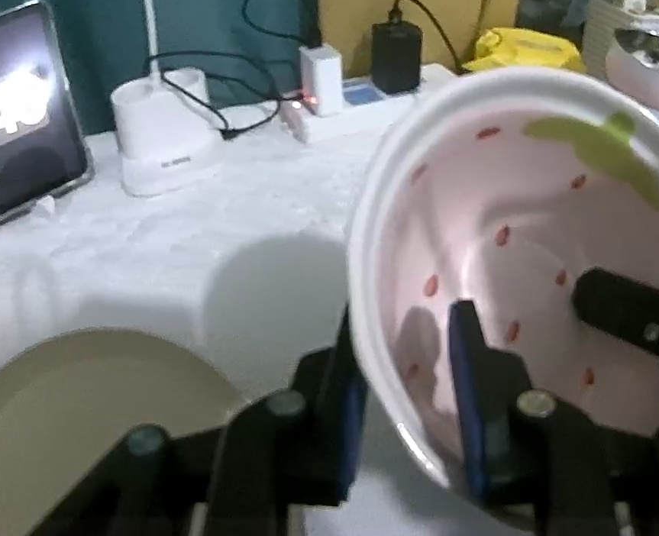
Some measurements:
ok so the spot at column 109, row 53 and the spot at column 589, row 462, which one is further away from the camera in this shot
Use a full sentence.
Checking the spot at column 109, row 53 against the spot at column 589, row 462, the farther from the camera turns out to be the spot at column 109, row 53.
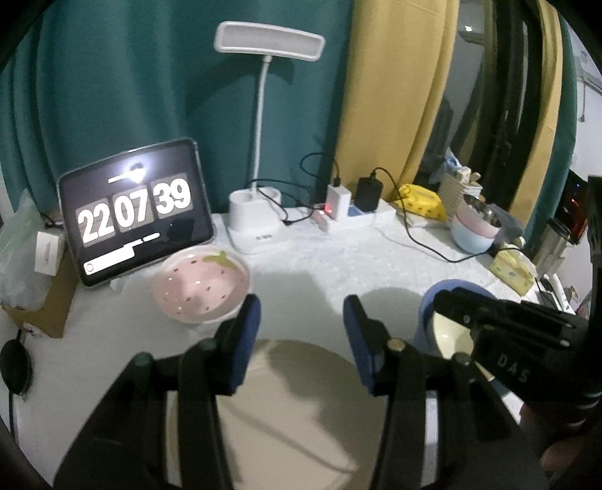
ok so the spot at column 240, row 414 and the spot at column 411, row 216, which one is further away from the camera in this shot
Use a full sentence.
Checking the spot at column 240, row 414 against the spot at column 411, row 216, the farther from the camera turns out to be the spot at column 411, row 216.
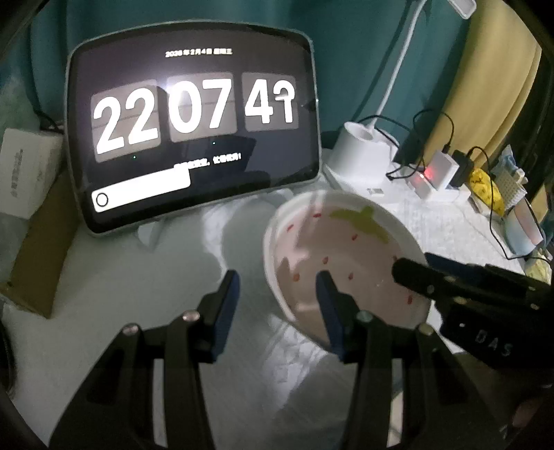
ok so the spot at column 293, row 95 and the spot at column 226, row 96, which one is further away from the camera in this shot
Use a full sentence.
Checking the spot at column 293, row 95 against the spot at column 226, row 96, the farther from the camera turns out to be the spot at column 293, row 95.
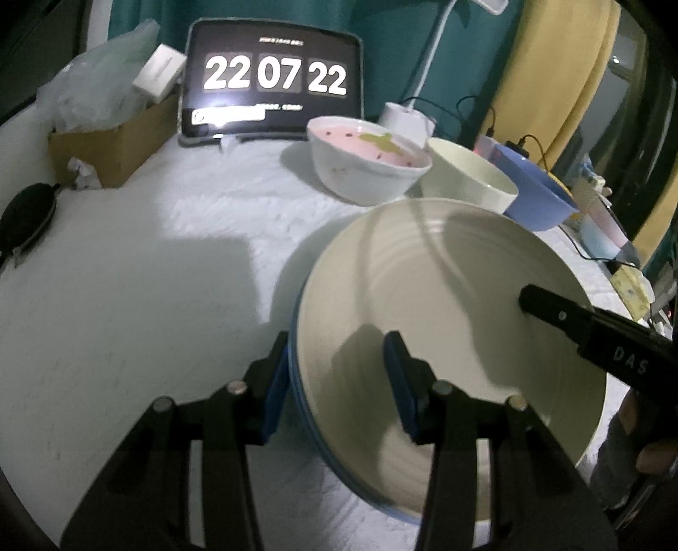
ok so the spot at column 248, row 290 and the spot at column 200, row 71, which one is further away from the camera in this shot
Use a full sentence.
Checking the spot at column 248, row 290 against the spot at column 200, row 71, the farther from the camera turns out to be the spot at column 200, row 71.
